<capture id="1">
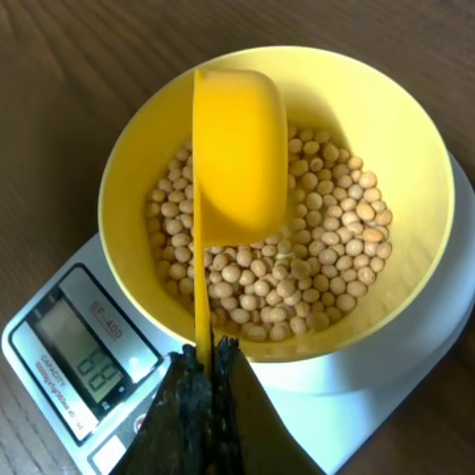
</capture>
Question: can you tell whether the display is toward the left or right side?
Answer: left

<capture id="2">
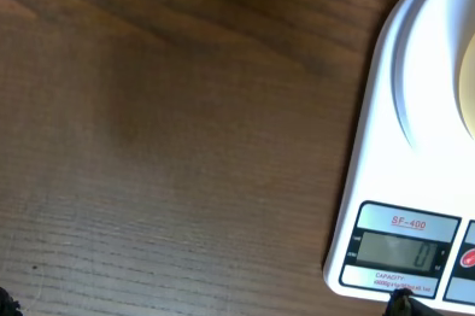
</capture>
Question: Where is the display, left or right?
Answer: right

